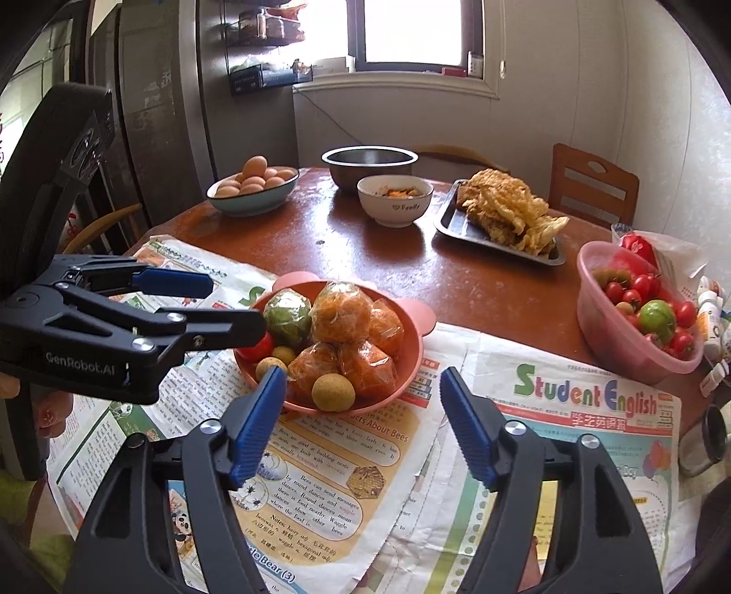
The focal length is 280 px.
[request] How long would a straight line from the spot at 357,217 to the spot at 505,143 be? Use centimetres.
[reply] The 3D distance between the spot at 357,217 and the spot at 505,143 comes to 92.8 cm.
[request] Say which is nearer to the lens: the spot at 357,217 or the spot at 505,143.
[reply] Of the spot at 357,217 and the spot at 505,143, the camera is closer to the spot at 357,217.
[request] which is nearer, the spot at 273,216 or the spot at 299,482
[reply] Of the spot at 273,216 and the spot at 299,482, the camera is closer to the spot at 299,482.
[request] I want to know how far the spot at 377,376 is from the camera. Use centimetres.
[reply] Relative to the camera, the spot at 377,376 sits at a depth of 17.5 cm.
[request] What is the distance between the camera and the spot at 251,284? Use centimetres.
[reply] Looking through the camera, the spot at 251,284 is about 29.9 cm away.
